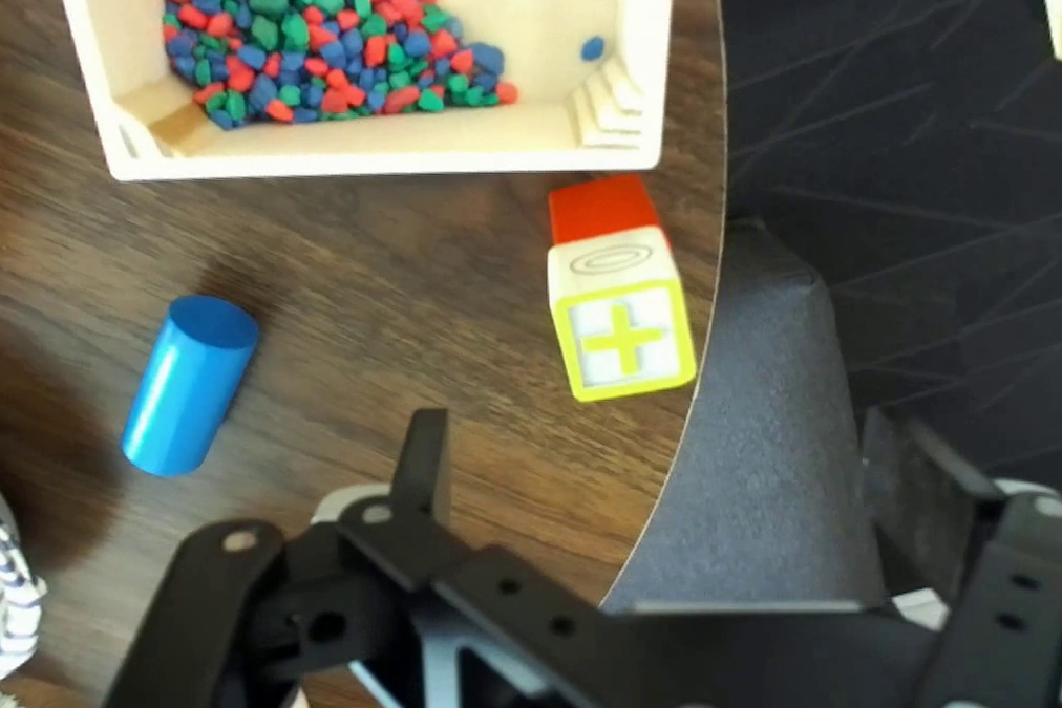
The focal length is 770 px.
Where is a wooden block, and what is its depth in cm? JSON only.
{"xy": [628, 330], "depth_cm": 19.0}
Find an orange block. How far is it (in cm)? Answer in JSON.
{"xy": [601, 209], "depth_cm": 22.7}
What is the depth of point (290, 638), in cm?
11.2
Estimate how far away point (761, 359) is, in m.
1.076
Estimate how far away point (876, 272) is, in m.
1.426
